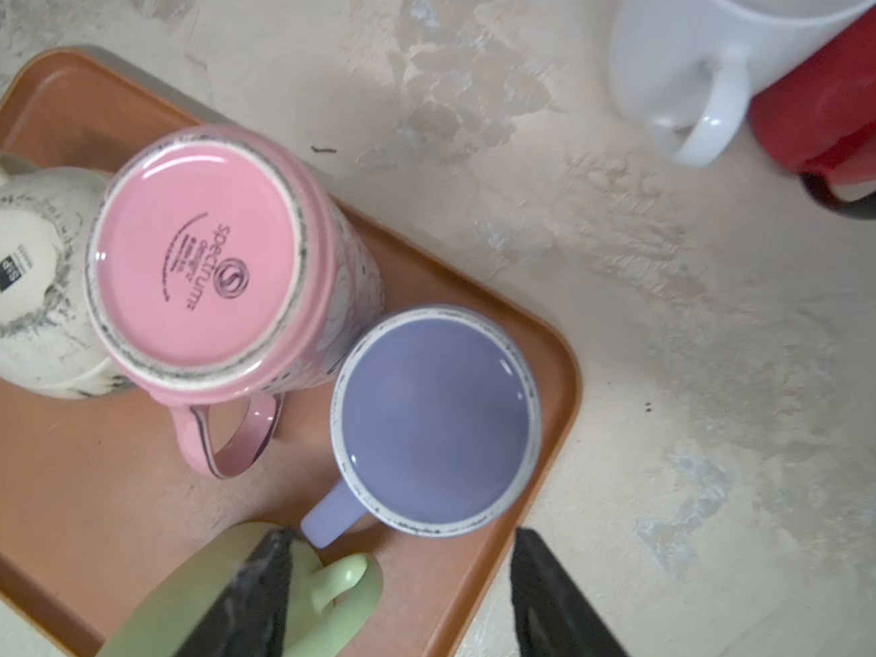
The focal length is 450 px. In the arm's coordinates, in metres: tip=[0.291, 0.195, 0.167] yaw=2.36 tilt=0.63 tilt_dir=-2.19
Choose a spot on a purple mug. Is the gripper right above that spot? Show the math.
Purple mug: at (437, 409)
Where the gripper would land: (416, 492)
Offset right in the image ≈ 0.006 m
Offset up in the image ≈ 0.026 m
Image right, in the arm's axes = (cos(yaw), sin(yaw)) = (cos(2.36), sin(2.36)) = (-0.710, 0.704)
Image up, in the arm's axes = (-sin(yaw), cos(yaw)) = (-0.704, -0.710)
Move = offset right × image right + offset up × image up = 0.006 × (-0.710, 0.704) + 0.026 × (-0.704, -0.710) = (-0.023, -0.014) m
Target = tip + move = (0.291, 0.195) + (-0.023, -0.014) = (0.268, 0.181) m
Length of the move = √((-0.023)² + (-0.014)²) = 0.027 m
Lined up (within 0.02 m)? 0.027 ≥ 0.02, so no
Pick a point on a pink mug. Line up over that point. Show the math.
Pink mug: at (232, 273)
Where the gripper would land: (416, 492)
Offset right in the image ≈ -0.056 m
Offset up in the image ≈ 0.067 m
Image right, in the arm's axes = (cos(yaw), sin(yaw)) = (cos(2.36), sin(2.36)) = (-0.710, 0.704)
Image up, in the arm's axes = (-sin(yaw), cos(yaw)) = (-0.704, -0.710)
Move = offset right × image right + offset up × image up = -0.056 × (-0.710, 0.704) + 0.067 × (-0.704, -0.710) = (-0.007, -0.087) m
Target = tip + move = (0.291, 0.195) + (-0.007, -0.087) = (0.284, 0.108) m
Length of the move = √((-0.007)² + (-0.087)²) = 0.087 m
Lined up before the move (within 0.02 m)? 0.087 ≥ 0.02, so no
